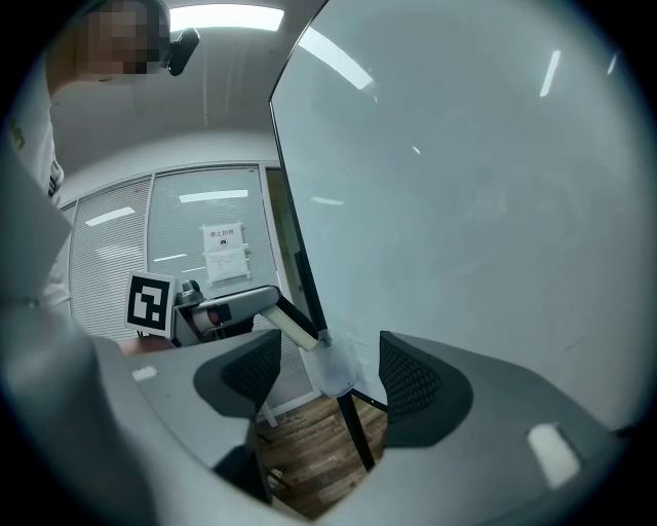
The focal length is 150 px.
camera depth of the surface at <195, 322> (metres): 0.143
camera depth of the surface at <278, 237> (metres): 1.355
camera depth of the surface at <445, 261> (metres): 0.121
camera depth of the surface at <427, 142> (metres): 0.107
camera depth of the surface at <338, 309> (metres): 0.264
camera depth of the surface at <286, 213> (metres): 1.447
